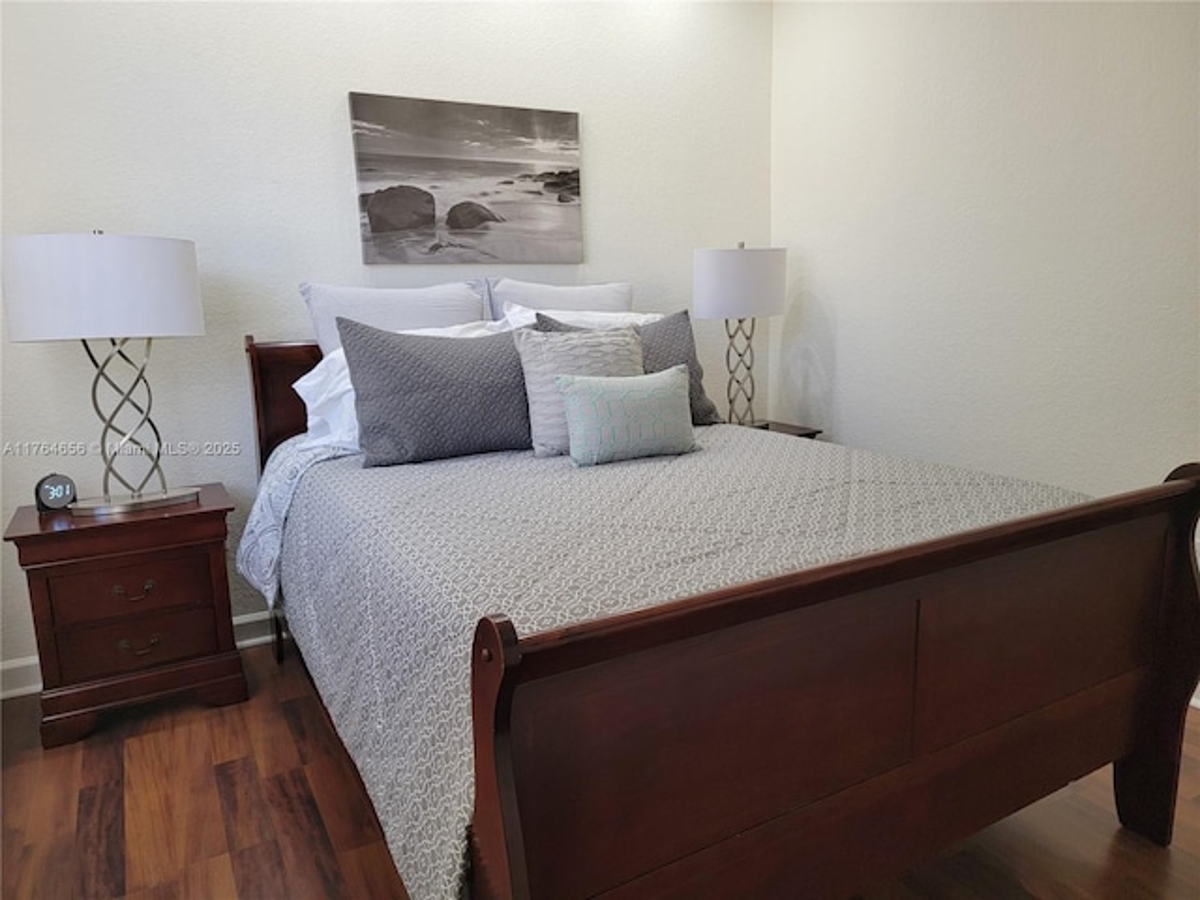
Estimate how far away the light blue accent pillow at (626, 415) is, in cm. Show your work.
Opposite edges: (565, 422), (691, 409)
Real span ≈ 35.5 cm
Span in the image = √((691 − 565)² + (422 − 409)²) = 127 px
Focal length ≈ 800 px
Distance from the camera = focal length × real span / span in the image = 800 × 35.5 / 127 = 223.6 cm
